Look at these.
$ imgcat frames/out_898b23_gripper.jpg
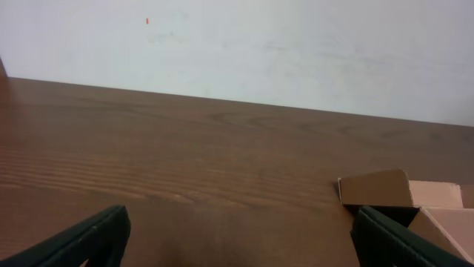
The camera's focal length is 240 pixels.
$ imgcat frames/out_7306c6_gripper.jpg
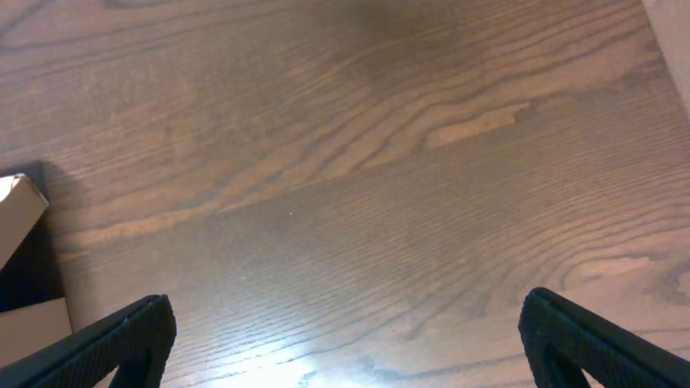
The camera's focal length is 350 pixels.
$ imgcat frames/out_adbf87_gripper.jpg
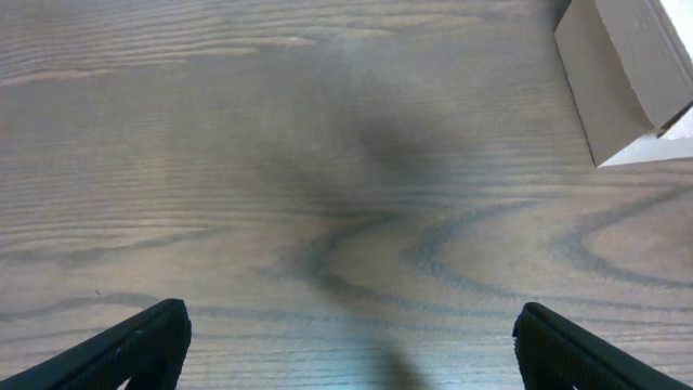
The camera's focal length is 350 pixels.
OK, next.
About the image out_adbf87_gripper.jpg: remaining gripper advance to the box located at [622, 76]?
approximately 17.3 centimeters

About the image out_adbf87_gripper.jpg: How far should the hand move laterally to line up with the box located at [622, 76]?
right by 18.3 centimeters

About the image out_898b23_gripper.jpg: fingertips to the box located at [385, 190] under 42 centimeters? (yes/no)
yes

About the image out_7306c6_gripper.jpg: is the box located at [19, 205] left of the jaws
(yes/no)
yes

